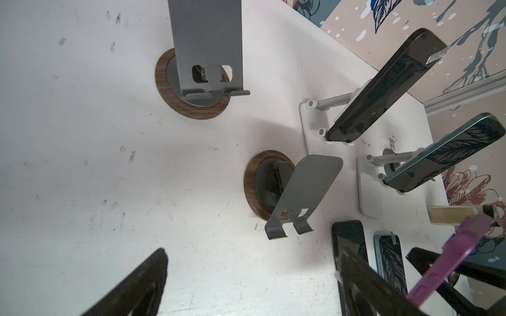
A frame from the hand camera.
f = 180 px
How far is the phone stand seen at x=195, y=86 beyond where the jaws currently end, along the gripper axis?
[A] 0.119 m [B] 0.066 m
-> A
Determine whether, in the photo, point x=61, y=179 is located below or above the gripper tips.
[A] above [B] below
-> A
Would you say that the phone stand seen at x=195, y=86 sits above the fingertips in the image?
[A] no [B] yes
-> B
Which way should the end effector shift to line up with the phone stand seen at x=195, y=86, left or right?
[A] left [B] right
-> A
